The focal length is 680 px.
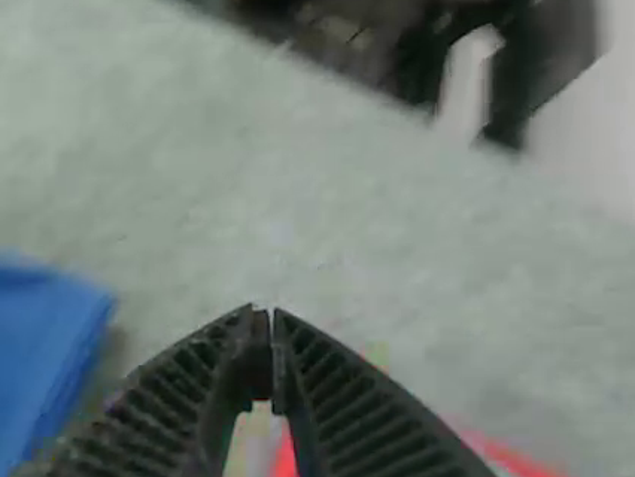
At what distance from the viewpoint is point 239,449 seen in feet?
1.10

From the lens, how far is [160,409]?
0.325ft

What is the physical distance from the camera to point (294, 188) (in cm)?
39.1

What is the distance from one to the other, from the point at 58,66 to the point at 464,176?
25.0 cm

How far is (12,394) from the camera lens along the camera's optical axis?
312 millimetres

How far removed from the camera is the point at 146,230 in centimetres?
35.8

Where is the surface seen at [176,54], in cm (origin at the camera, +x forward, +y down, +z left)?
(39.9, -10.9, 8.4)

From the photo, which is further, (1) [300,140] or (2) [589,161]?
(2) [589,161]

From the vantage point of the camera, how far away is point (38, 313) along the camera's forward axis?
1.074 feet

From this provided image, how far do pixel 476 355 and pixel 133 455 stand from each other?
1.052 ft

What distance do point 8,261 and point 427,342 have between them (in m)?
0.22

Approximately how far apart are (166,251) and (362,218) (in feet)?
0.38

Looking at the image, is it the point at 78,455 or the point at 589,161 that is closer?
the point at 78,455

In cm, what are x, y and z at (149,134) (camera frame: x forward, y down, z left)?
(37.7, -5.8, 9.4)

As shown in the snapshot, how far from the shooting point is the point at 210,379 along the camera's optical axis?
0.11 meters

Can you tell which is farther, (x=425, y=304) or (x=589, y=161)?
(x=589, y=161)

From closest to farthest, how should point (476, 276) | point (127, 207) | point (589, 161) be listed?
1. point (127, 207)
2. point (476, 276)
3. point (589, 161)

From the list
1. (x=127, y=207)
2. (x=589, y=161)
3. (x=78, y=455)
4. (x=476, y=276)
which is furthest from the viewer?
(x=589, y=161)

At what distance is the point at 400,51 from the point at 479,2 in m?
0.18

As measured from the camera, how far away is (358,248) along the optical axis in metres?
0.39

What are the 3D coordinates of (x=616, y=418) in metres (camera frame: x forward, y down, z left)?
(0.400, 0.104, -0.173)

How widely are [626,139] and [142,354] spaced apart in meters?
0.77

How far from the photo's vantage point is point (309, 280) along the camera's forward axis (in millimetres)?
375
